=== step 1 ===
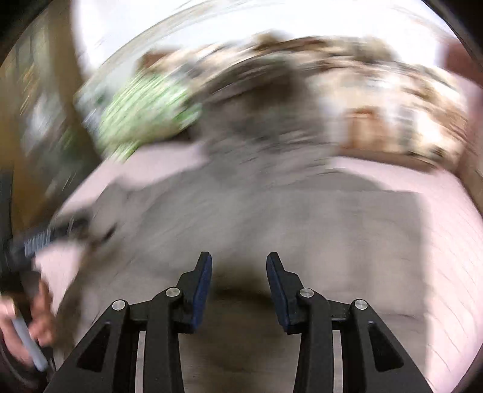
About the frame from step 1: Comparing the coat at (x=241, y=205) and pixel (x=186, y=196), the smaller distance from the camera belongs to the coat at (x=241, y=205).
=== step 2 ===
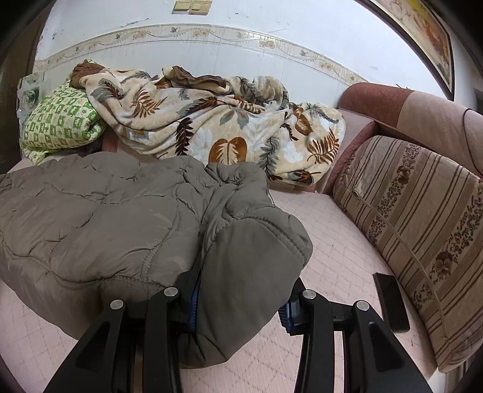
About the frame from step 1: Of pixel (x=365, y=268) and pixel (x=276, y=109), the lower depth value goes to pixel (x=365, y=268).
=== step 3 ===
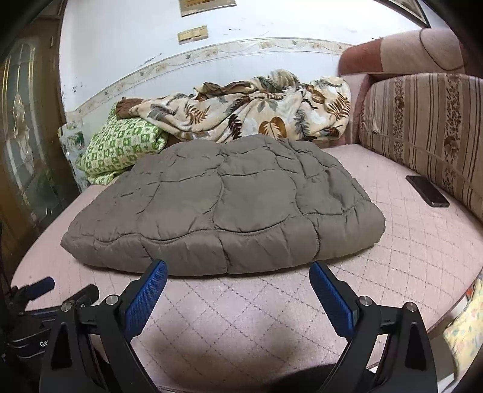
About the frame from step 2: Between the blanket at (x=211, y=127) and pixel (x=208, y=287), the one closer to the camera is pixel (x=208, y=287).
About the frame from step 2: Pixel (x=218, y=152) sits 20.4 in from the camera.
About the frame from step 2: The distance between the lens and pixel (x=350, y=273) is 13.0 in.
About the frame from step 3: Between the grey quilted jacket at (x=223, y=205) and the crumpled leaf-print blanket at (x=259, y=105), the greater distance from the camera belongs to the crumpled leaf-print blanket.
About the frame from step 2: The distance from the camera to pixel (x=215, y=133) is 20.3 in.
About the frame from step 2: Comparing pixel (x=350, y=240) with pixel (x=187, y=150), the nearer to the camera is pixel (x=350, y=240).
